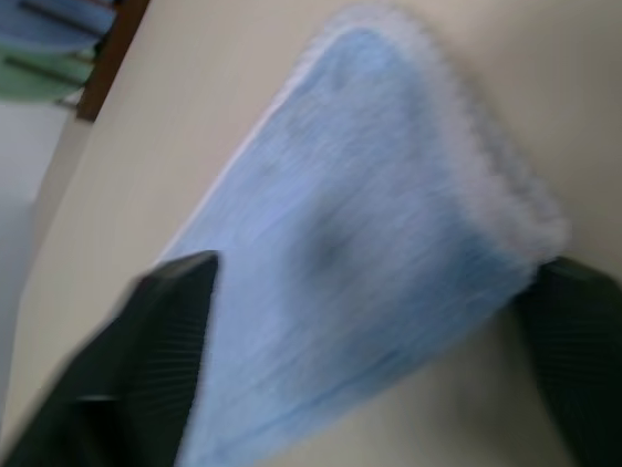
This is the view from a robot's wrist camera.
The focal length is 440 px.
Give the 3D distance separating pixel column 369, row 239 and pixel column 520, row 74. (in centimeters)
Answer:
Straight-line distance, pixel column 369, row 239 to pixel column 520, row 74: 5.0 centimeters.
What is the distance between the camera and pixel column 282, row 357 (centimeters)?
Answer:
In this image, the depth of pixel column 282, row 357 is roughly 13.3 centimeters.
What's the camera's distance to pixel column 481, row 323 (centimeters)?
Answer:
The depth of pixel column 481, row 323 is 8.2 centimeters.
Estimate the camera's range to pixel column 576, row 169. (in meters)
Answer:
Pixel column 576, row 169 lies at roughly 0.080 meters from the camera.
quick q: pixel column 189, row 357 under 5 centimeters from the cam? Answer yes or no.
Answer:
No.
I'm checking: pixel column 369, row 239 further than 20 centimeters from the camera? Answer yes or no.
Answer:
No.
